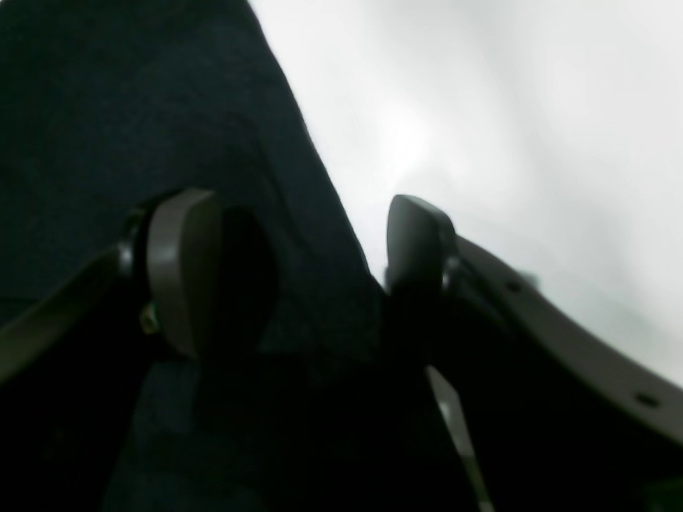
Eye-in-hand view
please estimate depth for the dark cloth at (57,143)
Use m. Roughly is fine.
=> 0.12 m
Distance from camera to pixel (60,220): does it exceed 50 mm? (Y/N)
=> Y
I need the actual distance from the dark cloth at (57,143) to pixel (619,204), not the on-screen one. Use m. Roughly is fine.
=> 0.18 m
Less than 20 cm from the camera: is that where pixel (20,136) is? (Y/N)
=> Y
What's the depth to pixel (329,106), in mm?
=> 127 mm
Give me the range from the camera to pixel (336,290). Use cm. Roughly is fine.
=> 11 cm
